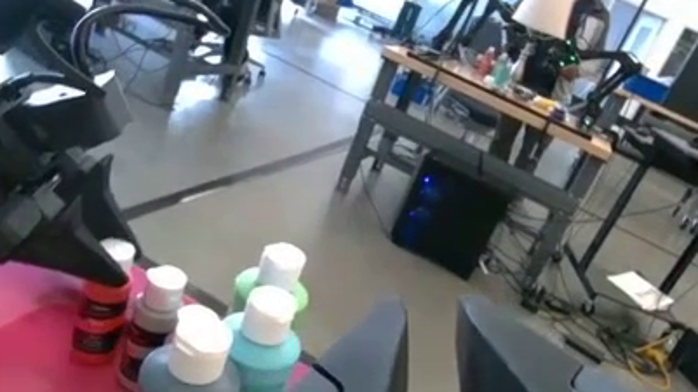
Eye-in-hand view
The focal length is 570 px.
Relative to the gripper, the bottle near x=188, y=385 is on the left.
Looking through the camera, the white cap near x=204, y=337 is about 0.271 metres away.
Centering the tool tip on the white cap near x=204, y=337 calls for a sideways translation of 0.099 metres left.
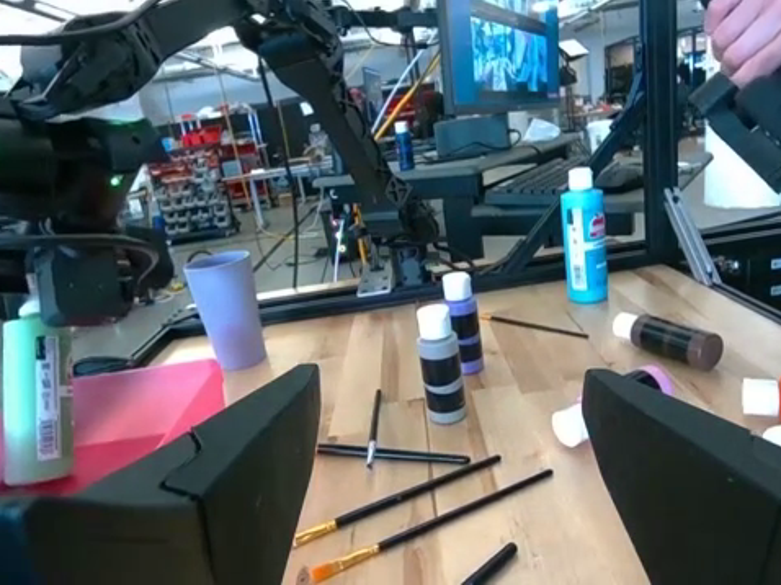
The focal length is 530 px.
Relative to the gripper, the green bottle near x=35, y=389 is on the left.
Looking through the camera, the purple bottle near x=456, y=288 is about 0.488 metres away.
Centering the tool tip on the thin paintbrush near x=412, y=492 calls for a sideways translation of 0.006 metres left.
